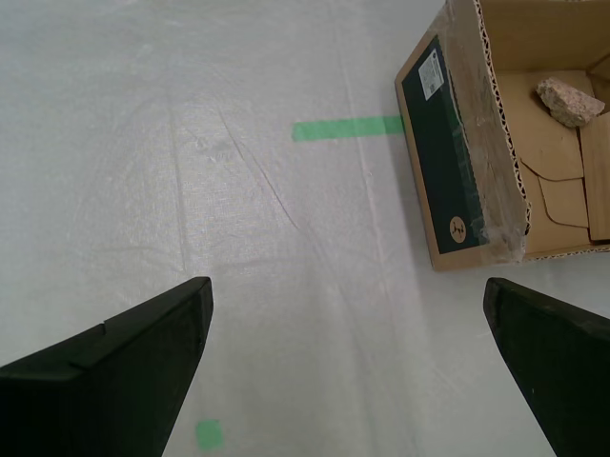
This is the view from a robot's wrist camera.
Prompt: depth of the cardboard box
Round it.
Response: 22 centimeters

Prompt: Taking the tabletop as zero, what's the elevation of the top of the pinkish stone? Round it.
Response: 4 centimeters

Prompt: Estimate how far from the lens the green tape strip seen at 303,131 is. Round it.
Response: 35 centimeters

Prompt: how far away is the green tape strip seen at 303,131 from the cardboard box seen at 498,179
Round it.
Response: 19 centimeters

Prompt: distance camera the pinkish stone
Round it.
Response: 37 centimeters

